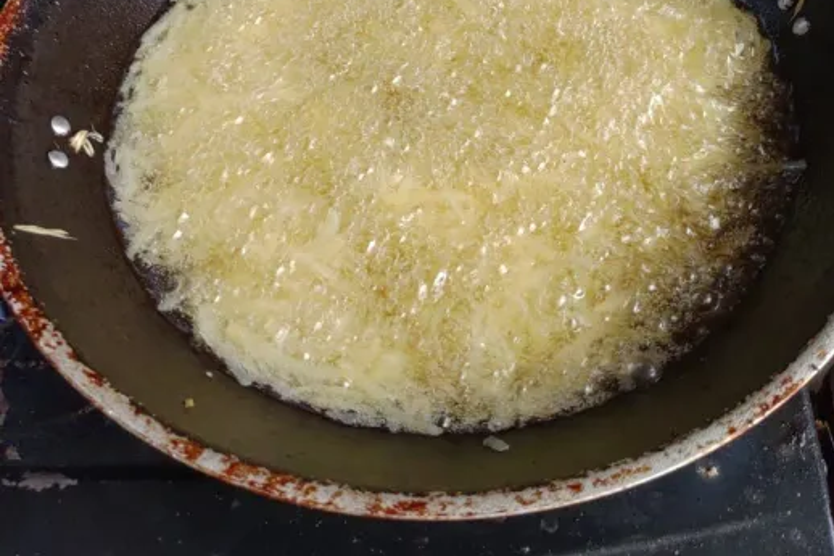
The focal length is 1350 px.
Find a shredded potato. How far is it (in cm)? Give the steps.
Pixel: (446, 158)
Endpoints: (113, 173), (770, 139)
Size in the image = √((770 − 113)² + (173 − 139)²) = 658 px
Physical size ≈ 23.5 cm
Distance from the camera = focal length × physical size / size in the image = 1350 × 23.5 / 658 = 48.2 cm
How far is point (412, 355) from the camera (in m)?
0.443
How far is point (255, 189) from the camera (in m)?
0.473
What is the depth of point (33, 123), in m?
0.466
